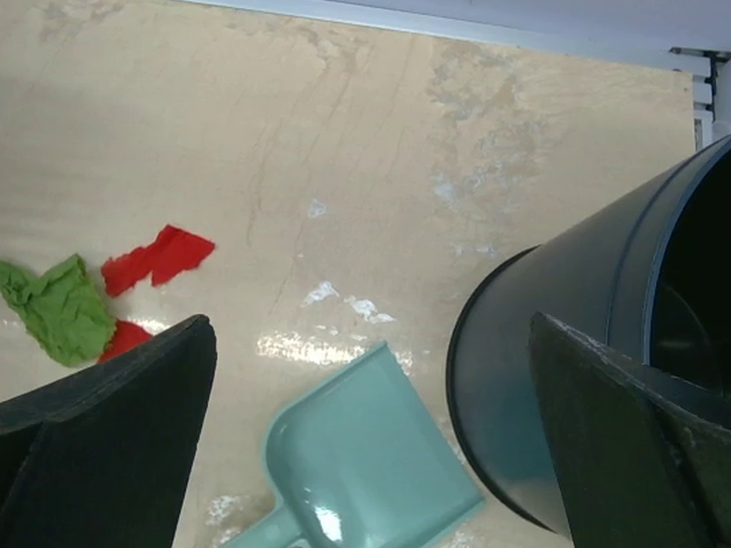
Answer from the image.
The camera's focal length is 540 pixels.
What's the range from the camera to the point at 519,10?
Roughly 19.2 in.

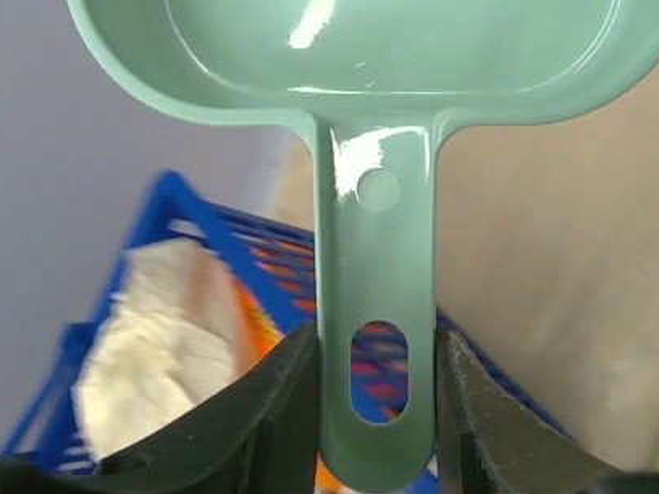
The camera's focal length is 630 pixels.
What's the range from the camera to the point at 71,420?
Roughly 18.1 in.

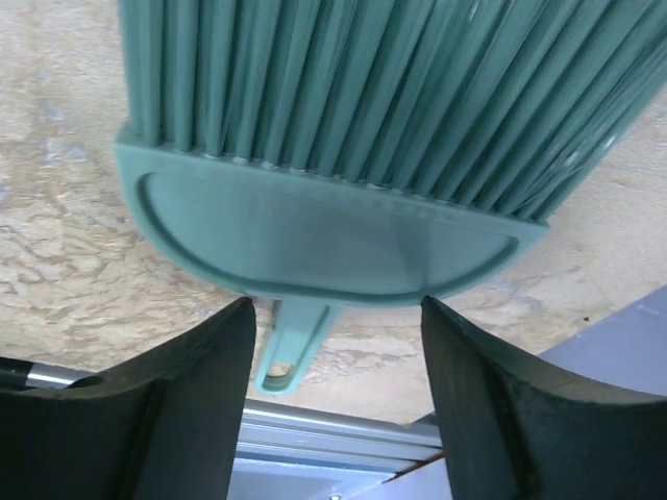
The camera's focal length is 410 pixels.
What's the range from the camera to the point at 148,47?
Roughly 3.1 in.

